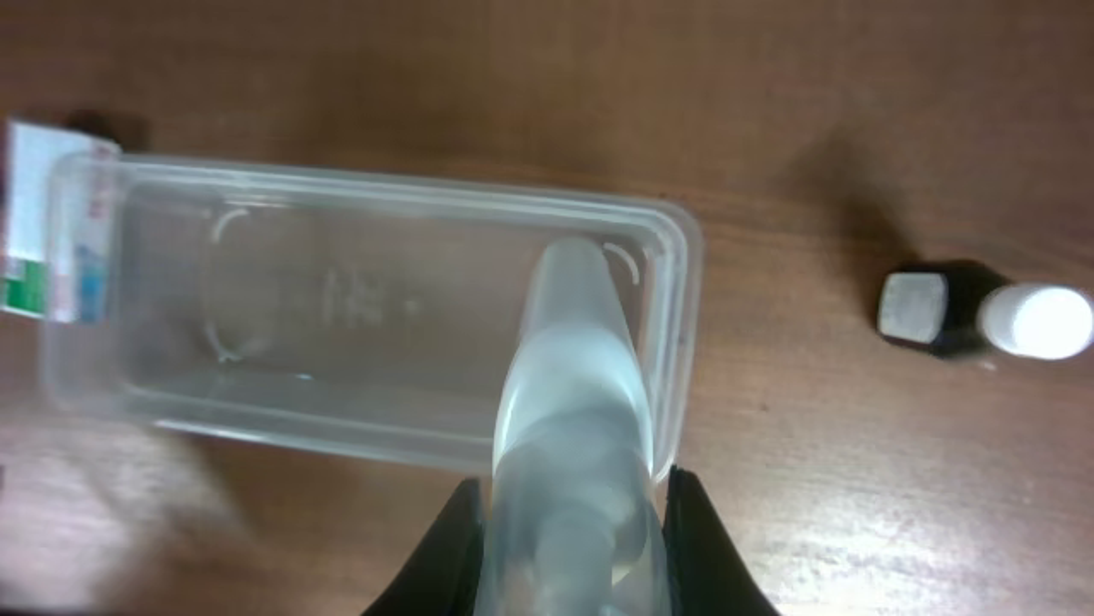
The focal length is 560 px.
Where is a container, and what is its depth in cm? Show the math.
Pixel: (286, 302)
Edges: (50, 290), (692, 347)
Span in the image = √((692 - 50)² + (347 - 290)²) = 645 px
Real span ≈ 41.4 cm
Distance from the camera = focal length · real span / span in the image = 560 · 41.4 / 645 = 35.9 cm
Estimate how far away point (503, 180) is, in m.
0.352
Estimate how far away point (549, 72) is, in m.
0.345
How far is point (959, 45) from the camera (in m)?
0.320
